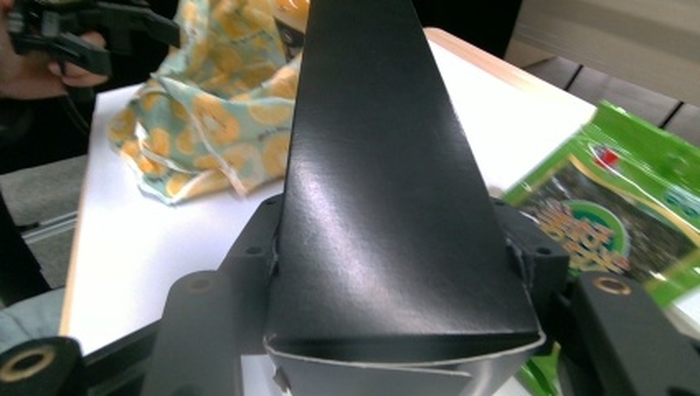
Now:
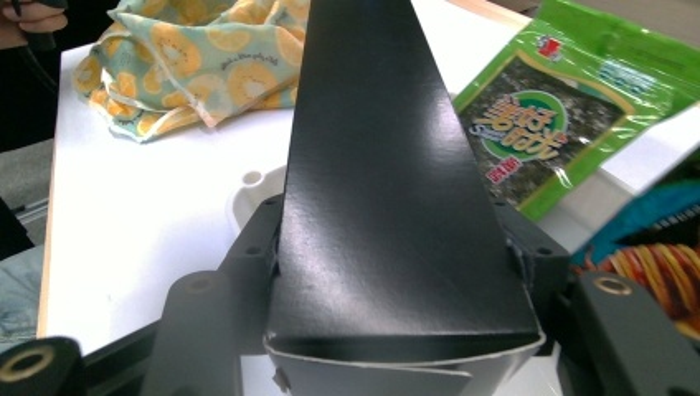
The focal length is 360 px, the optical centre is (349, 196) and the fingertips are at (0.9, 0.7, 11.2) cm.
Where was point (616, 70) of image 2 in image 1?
[686, 198]
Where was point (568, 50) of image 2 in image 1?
[629, 166]
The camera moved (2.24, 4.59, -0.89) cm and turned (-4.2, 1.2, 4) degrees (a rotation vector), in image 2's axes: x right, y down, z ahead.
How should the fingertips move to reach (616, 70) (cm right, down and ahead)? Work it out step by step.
Match in image 1: (686, 198)
Lens distortion: small
Corrected for the turn = (686, 198) rotated by (4.2, -1.2, -4) degrees = (672, 149)
Parallax in y = 149 - 70 = 79 px
Pixels from centre = 149 - 196 = -47 px
Depth = (focal length * move down - pixels from centre * move ahead) / parallax = (360 * 4.59 - (-47) * (-0.89)) / 79 = (1652.4 - 41.83) / 79 = 1610.57 / 79 = 20.4 cm
Right of the camera ≈ 15.3 cm
Down from the camera ≈ -7.3 cm
From the fingertips = (right, down, depth) - fingertips = (15.3, -7.3, 20.4) - (0.9, 0.7, 11.2) = (14.4, -8.0, 9.2) cm
Between the fingers? no
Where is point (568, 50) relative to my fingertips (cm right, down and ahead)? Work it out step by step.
Match in image 1: (629, 166)
Lens distortion: small
Corrected for the turn = (629, 166) rotated by (4.2, -1.2, -4) degrees = (616, 121)
Parallax in y = 121 - 50 = 71 px
Pixels from centre = 121 - 196 = -75 px
Depth = (focal length * move down - pixels from centre * move ahead) / parallax = (360 * 4.59 - (-75) * (-0.89)) / 71 = (1652.4 - 66.75) / 71 = 1585.65 / 71 = 22.3 cm
Right of the camera ≈ 13.8 cm
Down from the camera ≈ -9.2 cm
From the fingertips = (right, down, depth) - fingertips = (13.8, -9.2, 22.3) - (0.9, 0.7, 11.2) = (12.9, -9.9, 11.1) cm
Between the fingers? no
